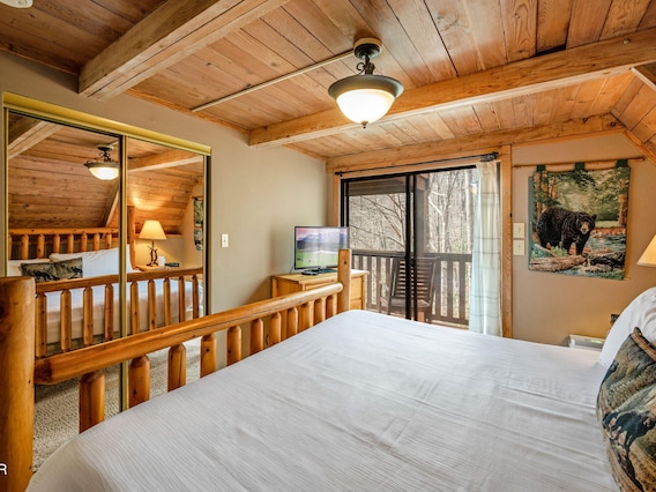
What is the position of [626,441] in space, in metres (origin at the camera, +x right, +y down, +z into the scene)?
(0.71, 0.46, 0.76)

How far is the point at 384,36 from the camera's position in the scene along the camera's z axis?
160 cm

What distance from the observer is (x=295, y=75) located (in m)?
1.96

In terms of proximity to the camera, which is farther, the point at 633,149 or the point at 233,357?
the point at 633,149

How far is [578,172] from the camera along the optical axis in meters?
2.75

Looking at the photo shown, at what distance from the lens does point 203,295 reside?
2705 millimetres

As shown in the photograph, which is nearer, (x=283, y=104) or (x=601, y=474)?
(x=601, y=474)

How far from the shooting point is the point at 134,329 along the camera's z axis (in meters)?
2.24

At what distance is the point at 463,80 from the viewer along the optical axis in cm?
198

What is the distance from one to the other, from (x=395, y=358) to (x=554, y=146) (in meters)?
2.62

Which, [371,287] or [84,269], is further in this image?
[371,287]

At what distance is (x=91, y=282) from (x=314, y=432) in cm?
190

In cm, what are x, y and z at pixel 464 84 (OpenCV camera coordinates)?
(85, -101, 198)

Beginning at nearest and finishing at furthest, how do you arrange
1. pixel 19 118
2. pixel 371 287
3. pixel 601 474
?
pixel 601 474 → pixel 19 118 → pixel 371 287

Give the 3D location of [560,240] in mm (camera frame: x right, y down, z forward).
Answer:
(2069, -46, 2826)

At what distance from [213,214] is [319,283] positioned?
1.26 metres

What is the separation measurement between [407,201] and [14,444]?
3.65m

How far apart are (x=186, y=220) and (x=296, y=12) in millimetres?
1789

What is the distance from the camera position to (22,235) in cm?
178

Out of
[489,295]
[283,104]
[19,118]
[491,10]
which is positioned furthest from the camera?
[489,295]

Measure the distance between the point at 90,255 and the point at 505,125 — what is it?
137 inches

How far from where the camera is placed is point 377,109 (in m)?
1.64

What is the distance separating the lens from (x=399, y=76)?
2007mm
